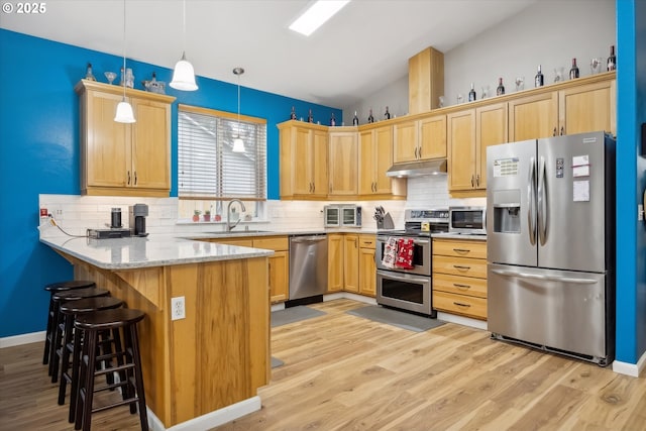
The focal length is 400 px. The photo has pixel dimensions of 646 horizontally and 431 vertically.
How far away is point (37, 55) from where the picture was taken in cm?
371

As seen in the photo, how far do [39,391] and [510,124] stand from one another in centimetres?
464

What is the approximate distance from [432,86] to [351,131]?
1271 millimetres

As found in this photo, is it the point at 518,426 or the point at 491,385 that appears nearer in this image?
the point at 518,426

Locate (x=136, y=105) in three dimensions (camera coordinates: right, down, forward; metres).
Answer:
(-1.88, -1.11, 4.00)

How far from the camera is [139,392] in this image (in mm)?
2078

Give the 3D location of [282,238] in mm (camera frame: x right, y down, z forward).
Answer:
(-499, 283, 4832)

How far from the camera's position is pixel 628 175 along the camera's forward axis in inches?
114

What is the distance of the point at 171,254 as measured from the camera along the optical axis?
2.17 metres

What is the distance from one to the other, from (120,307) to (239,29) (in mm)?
3032

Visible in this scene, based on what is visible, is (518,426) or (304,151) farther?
(304,151)

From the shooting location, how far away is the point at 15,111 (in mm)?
3592

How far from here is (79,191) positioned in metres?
3.93

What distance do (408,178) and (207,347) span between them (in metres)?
3.85

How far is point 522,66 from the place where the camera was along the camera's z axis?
4.47m

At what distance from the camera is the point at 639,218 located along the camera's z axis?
2.96 metres

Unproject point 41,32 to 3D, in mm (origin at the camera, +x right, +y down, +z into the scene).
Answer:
(-2605, -1693, 3668)

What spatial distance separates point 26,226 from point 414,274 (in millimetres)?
3908

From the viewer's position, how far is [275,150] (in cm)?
550

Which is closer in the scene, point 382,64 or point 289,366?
point 289,366

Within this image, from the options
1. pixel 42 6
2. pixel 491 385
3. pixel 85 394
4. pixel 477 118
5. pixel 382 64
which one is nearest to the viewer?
pixel 85 394

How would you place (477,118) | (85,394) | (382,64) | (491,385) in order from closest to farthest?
(85,394) < (491,385) < (477,118) < (382,64)

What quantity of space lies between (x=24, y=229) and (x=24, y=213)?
0.15 metres
